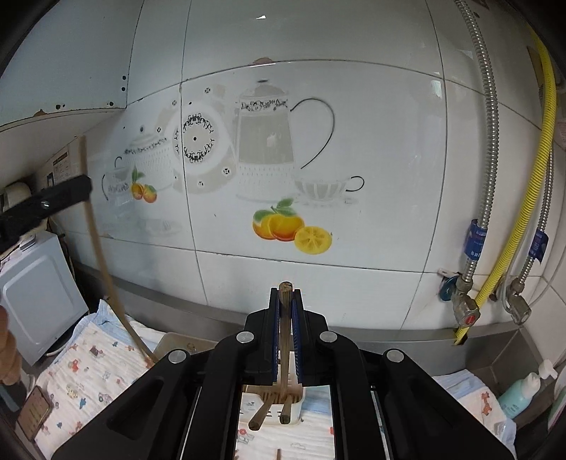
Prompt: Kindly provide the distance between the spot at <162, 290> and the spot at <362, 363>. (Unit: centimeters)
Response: About 42.2cm

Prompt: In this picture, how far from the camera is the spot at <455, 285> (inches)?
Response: About 8.7in

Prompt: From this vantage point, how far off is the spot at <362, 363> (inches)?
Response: About 2.5in

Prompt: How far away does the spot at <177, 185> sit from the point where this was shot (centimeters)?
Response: About 27.8cm

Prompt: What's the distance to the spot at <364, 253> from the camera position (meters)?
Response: About 0.258m

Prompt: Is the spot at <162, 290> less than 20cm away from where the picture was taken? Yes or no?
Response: No

